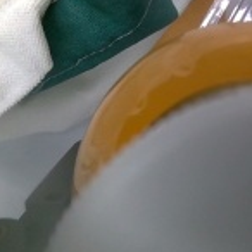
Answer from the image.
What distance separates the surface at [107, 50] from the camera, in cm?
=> 14.0 centimeters
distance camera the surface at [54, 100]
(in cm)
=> 18.7 centimeters
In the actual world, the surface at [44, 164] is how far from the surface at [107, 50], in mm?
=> 115 millimeters
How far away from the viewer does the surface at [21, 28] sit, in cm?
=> 12.3 centimeters
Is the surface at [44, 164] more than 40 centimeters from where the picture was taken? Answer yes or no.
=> no
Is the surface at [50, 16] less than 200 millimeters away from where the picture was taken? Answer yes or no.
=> yes
